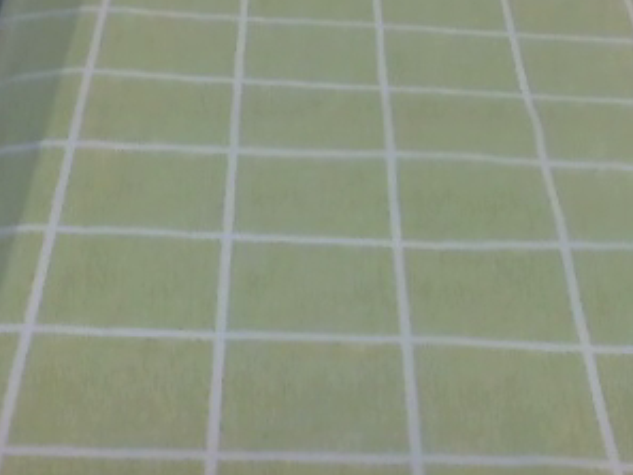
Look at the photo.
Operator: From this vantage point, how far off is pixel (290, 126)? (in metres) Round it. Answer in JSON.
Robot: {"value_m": 0.40}
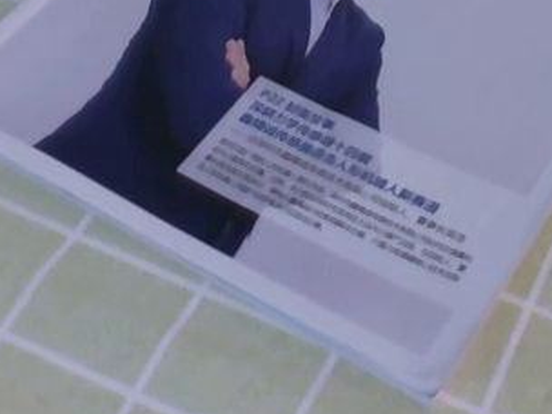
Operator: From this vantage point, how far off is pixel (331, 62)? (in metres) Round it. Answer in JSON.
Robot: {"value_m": 0.41}
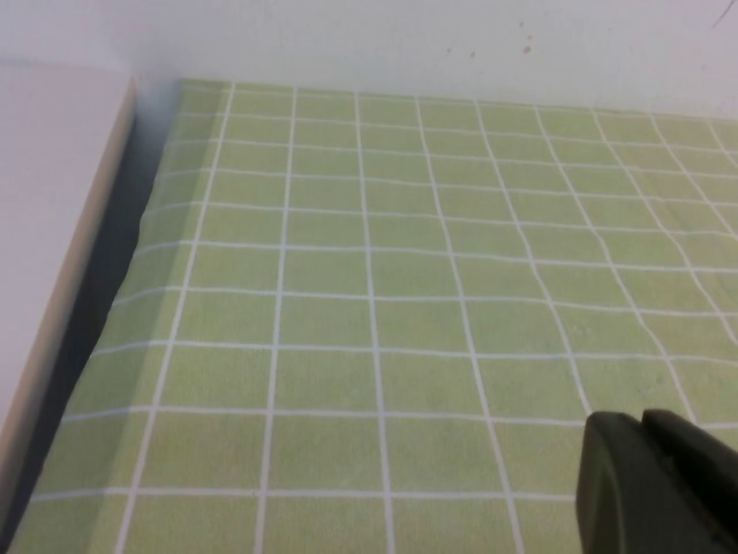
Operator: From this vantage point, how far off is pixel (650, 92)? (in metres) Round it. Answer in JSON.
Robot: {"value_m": 0.60}
